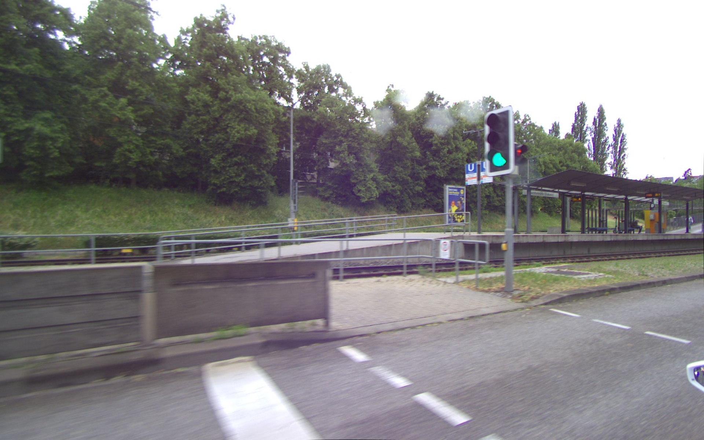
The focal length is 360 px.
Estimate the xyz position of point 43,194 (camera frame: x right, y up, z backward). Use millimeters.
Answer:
(-19633, 1713, -22795)

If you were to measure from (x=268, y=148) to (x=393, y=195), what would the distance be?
16956 millimetres

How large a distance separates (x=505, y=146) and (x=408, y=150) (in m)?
35.7

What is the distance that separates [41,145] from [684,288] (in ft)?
101

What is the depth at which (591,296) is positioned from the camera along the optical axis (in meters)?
7.44

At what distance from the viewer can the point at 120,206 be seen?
24.5 m

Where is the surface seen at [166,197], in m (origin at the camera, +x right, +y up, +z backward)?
(-14.42, 1.84, -27.66)

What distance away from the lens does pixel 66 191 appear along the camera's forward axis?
2363 centimetres

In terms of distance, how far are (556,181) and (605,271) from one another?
42.3 feet

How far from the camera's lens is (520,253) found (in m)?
17.5

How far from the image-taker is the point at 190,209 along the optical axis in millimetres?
27184

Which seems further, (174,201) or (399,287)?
(174,201)

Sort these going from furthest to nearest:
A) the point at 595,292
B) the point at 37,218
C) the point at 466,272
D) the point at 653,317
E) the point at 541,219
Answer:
the point at 541,219 → the point at 37,218 → the point at 466,272 → the point at 595,292 → the point at 653,317

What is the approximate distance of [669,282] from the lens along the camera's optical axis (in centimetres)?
939

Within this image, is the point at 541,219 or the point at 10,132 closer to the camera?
the point at 10,132

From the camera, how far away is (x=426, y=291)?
7.18m

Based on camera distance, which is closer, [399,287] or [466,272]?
[399,287]

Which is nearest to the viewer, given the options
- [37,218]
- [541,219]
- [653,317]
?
[653,317]

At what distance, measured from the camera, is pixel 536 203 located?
58.8 meters

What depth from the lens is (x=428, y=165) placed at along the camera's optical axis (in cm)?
4515

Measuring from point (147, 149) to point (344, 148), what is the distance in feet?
56.9

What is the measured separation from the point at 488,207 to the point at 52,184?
4816 cm

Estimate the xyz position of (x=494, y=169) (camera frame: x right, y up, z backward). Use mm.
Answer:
(2869, 1038, -7415)
